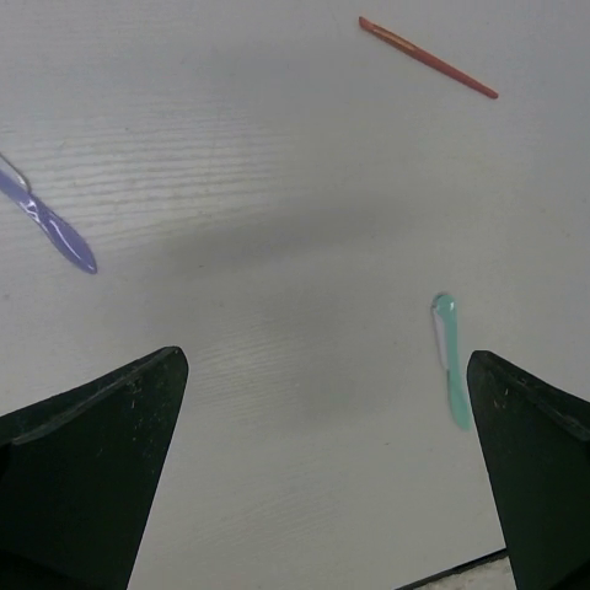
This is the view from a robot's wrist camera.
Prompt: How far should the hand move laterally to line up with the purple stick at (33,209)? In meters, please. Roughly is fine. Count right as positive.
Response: -0.16

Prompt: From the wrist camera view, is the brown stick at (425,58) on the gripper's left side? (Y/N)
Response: N.

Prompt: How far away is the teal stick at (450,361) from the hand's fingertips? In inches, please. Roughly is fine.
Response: 8

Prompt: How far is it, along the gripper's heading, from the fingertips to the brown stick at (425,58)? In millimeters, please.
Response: 226

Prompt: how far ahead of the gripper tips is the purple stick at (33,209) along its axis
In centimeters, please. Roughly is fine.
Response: 12

